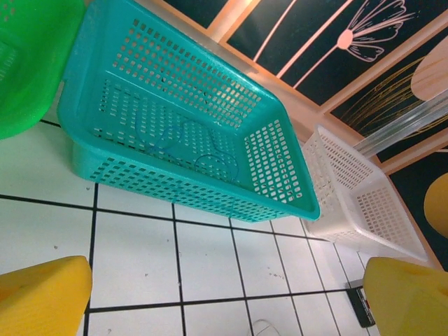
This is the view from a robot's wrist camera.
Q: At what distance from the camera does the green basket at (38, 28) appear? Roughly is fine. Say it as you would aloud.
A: Thirty-two centimetres
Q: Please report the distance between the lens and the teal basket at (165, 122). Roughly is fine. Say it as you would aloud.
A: Forty-four centimetres
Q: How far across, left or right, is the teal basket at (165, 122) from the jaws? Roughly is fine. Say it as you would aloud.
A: Left ten centimetres
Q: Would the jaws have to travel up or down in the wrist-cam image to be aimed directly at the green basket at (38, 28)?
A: Up
